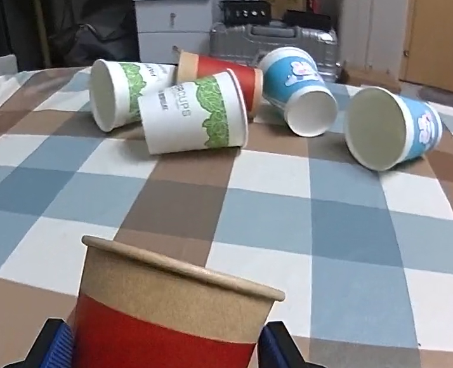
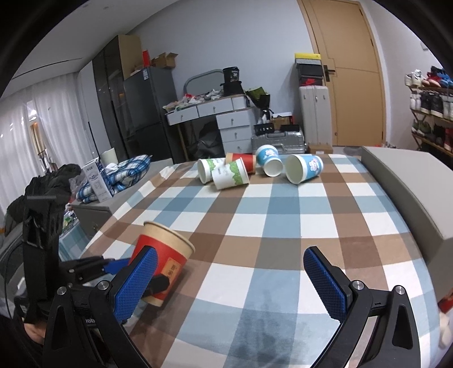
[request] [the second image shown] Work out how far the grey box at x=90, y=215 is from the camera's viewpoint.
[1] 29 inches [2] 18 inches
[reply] 2
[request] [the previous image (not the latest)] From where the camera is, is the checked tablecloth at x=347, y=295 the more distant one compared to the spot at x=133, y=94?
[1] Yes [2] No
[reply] 2
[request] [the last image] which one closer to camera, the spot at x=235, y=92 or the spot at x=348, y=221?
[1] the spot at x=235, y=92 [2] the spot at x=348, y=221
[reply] 2
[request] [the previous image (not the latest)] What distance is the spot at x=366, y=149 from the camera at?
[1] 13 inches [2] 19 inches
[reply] 1
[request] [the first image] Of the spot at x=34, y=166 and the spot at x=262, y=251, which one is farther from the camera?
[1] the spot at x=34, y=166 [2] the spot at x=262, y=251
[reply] 1
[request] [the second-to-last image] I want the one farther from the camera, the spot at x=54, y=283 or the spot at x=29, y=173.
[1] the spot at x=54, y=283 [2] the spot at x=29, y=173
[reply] 2
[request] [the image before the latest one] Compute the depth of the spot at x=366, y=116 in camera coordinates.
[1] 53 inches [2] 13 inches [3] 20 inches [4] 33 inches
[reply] 2
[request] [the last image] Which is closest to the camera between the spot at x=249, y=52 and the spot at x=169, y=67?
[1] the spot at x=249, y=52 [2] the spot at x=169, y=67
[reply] 1
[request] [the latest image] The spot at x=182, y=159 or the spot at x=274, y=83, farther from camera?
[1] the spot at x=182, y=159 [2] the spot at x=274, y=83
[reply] 1
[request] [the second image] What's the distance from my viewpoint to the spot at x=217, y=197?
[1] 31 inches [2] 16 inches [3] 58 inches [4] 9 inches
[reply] 2
